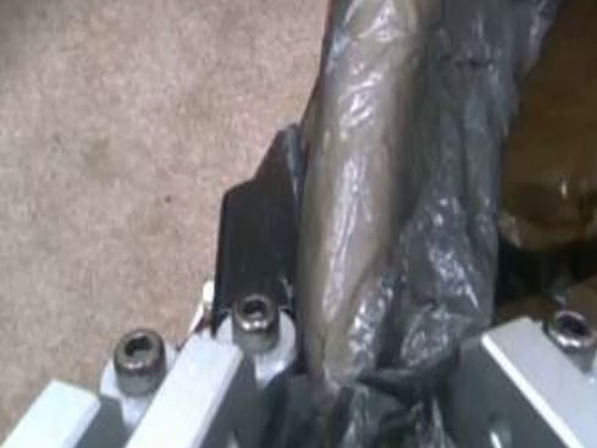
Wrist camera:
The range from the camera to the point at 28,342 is 0.47 meters.
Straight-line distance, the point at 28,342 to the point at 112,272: 0.08 meters.
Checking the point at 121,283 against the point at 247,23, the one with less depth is the point at 121,283.
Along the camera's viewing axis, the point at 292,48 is 0.70 meters out.
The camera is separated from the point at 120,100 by 0.61 meters.
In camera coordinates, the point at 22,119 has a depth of 0.57 meters.
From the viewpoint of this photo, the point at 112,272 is 0.51 meters away.
